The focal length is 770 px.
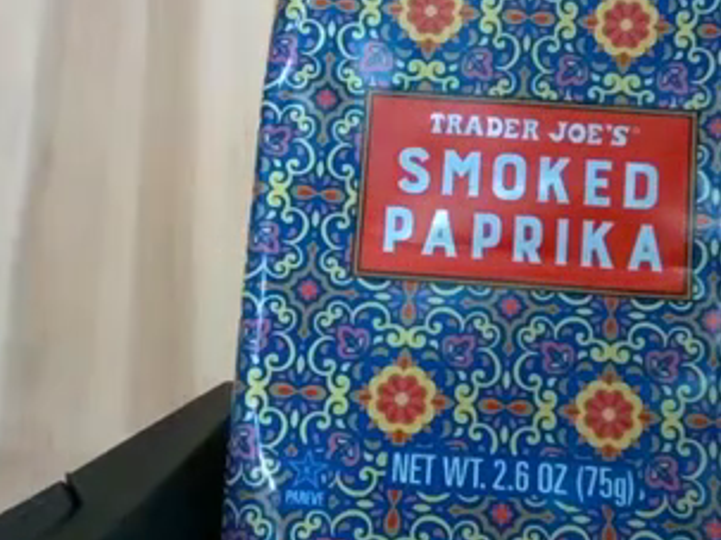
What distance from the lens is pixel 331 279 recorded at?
0.082 m

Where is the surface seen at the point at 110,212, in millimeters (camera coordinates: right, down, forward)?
(-96, -22, 305)

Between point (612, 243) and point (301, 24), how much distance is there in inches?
1.64

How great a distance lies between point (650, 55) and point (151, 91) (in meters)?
0.284

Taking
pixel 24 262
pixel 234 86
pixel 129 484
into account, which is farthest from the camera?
pixel 234 86

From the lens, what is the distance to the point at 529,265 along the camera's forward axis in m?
0.081

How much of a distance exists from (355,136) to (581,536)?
4.7 cm

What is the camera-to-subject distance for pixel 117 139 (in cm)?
31.7

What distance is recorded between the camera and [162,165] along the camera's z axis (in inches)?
12.95

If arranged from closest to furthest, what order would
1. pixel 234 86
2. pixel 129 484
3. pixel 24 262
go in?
1. pixel 129 484
2. pixel 24 262
3. pixel 234 86

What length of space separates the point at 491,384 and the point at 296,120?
3.5cm

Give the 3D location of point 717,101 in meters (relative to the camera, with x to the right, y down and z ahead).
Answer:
(0.039, -0.018, 0.081)

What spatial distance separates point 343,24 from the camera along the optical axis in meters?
0.086

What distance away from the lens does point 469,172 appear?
83 millimetres

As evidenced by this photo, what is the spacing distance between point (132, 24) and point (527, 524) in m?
0.315

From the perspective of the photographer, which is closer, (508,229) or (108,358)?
(508,229)

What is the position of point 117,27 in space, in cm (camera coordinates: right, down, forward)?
(-10.1, -10.2, 33.2)

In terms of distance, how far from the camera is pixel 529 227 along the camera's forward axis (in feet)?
0.266

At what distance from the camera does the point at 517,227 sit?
3.20 inches

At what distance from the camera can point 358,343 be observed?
0.080 m

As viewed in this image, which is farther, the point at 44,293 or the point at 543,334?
the point at 44,293

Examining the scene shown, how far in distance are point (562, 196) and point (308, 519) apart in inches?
1.68

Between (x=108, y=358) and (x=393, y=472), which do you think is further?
(x=108, y=358)
